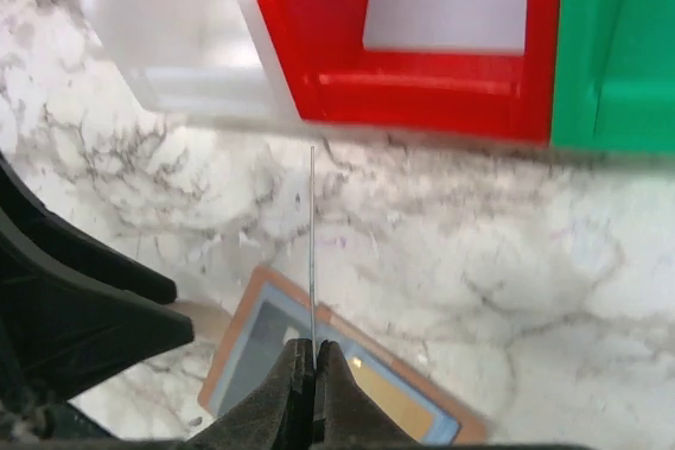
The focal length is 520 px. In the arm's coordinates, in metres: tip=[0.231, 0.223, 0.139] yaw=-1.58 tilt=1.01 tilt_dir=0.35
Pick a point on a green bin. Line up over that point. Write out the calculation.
Green bin: pixel (660, 49)
Spot straight below the gripper: (447, 333)
Error right in the image ~ 0.094 m
Error up in the image ~ 0.116 m
Image right, in the arm's axes = (cos(yaw), sin(yaw)) = (cos(-1.58), sin(-1.58)) = (-0.009, -1.000)
Image up, in the arm's axes = (-sin(yaw), cos(yaw)) = (1.000, -0.009)
Move = error right * image right + error up * image up = 0.094 * (-0.009, -1.000) + 0.116 * (1.000, -0.009) = (0.115, -0.095) m
Goal = tip + move = (0.231, 0.223) + (0.115, -0.095) = (0.346, 0.128) m
Distance to move = sqrt(0.115**2 + (-0.095)**2) = 0.149 m
Lined up to begin with (within 0.02 m)? 0.149 >= 0.02, so no
